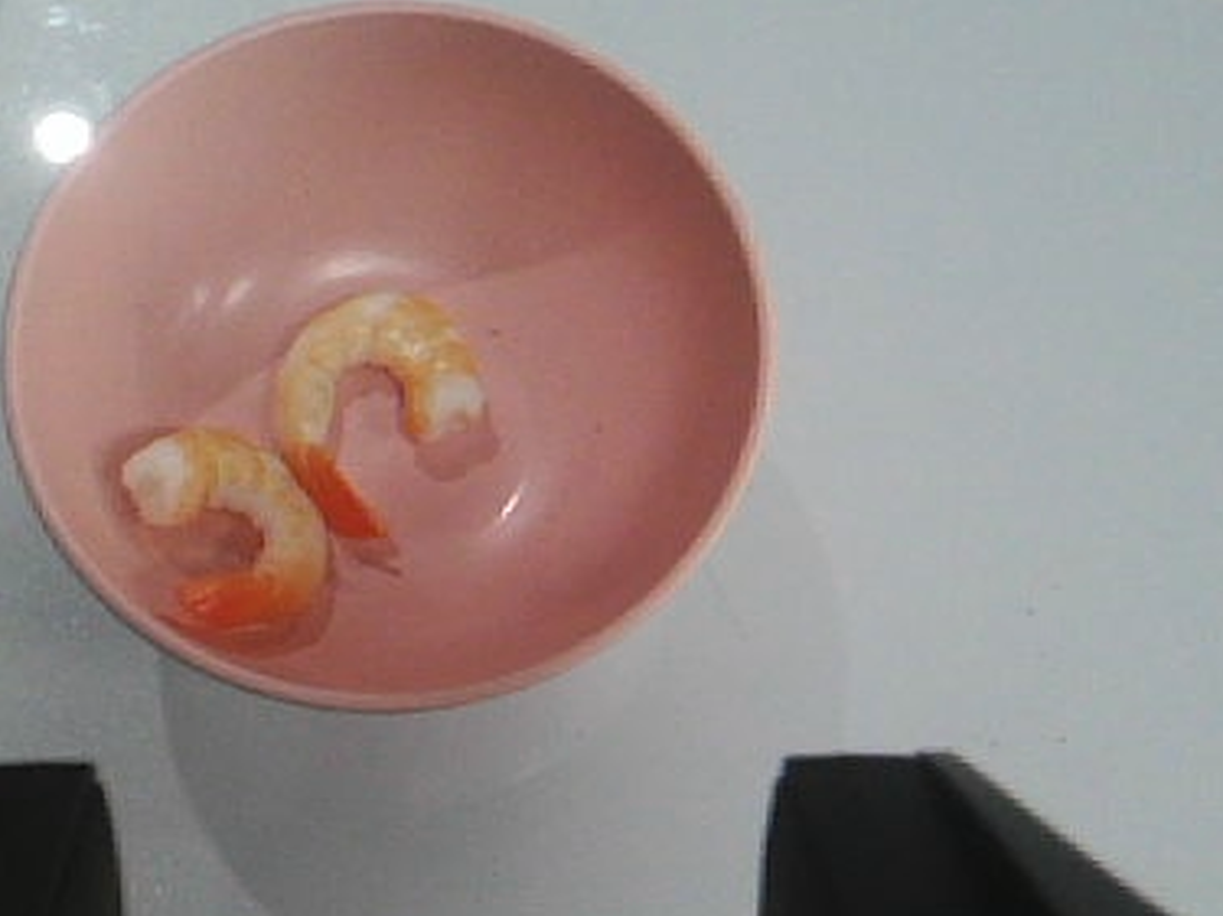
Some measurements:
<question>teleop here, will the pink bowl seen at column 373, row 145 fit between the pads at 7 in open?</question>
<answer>Yes.</answer>
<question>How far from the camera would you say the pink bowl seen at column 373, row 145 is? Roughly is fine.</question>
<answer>33 cm.</answer>
